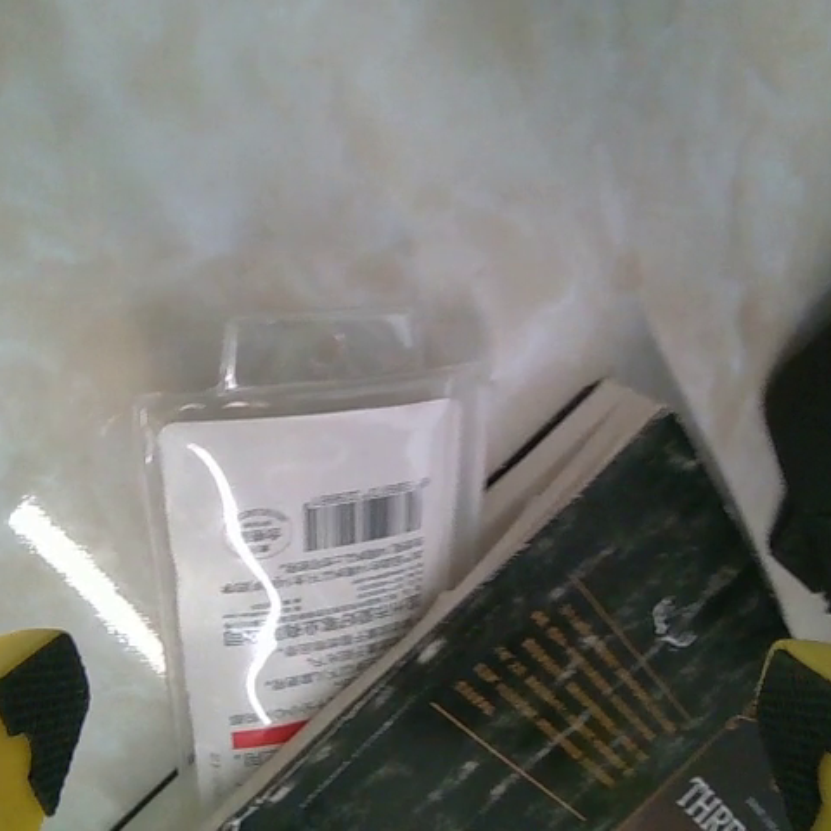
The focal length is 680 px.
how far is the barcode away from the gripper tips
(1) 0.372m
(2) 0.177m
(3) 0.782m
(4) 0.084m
(4) 0.084m
